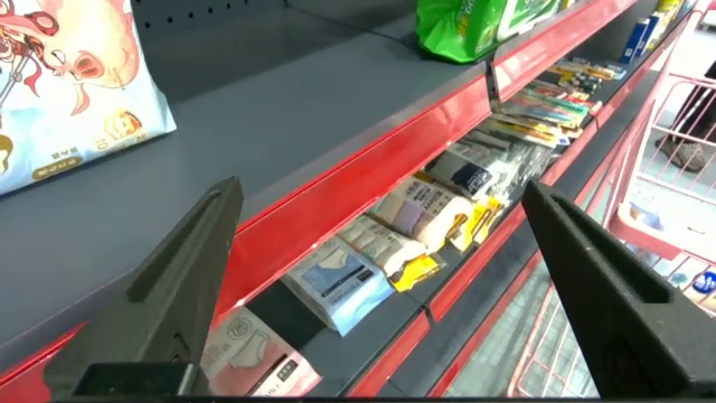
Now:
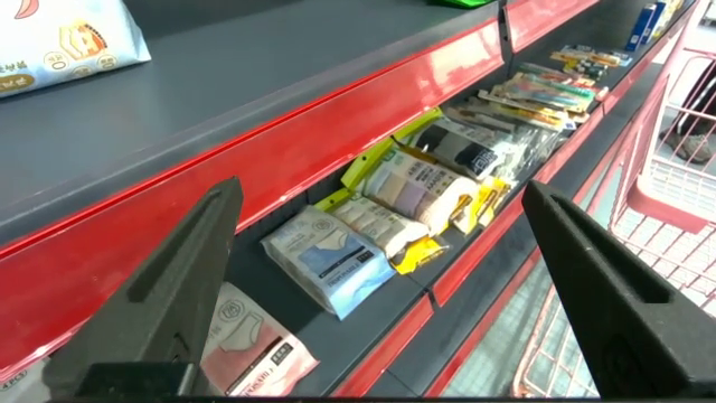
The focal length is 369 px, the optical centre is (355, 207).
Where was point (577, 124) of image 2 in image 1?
[571, 140]
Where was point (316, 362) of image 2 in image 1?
[319, 377]
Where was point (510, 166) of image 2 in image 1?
[504, 184]
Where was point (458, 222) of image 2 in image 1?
[454, 240]
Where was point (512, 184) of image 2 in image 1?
[506, 203]
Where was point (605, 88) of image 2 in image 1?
[599, 103]
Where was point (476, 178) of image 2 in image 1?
[471, 198]
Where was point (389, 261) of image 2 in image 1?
[388, 279]
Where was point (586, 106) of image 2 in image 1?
[580, 122]
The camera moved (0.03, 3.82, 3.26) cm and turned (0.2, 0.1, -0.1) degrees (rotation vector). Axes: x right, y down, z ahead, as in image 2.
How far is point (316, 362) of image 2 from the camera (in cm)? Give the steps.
In image 1: (319, 377)
Lens distortion: small
Without the rotation = (319, 377) rotated by (-0.2, -0.1, 0.1) degrees = (318, 379)
Parallax in y = 379 - 362 = 17 px
Pixels from centre = 379 - 207 = 172 px
Depth = (focal length · move down - pixels from centre · move ahead) / parallax = (369 · 3.82 - 172 · 3.26) / 17 = (1409.58 - 560.72) / 17 = 848.86 / 17 = 49.9 cm
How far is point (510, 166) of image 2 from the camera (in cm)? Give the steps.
In image 1: (504, 184)
Lens distortion: small
Without the rotation = (504, 184) rotated by (-0.2, -0.1, 0.1) degrees = (503, 186)
Parallax in y = 186 - 166 = 20 px
Pixels from centre = 186 - 207 = -21 px
Depth = (focal length · move down - pixels from centre · move ahead) / parallax = (369 · 3.82 - (-21) · 3.26) / 20 = (1409.58 - (-68.46)) / 20 = 1478.04 / 20 = 73.9 cm
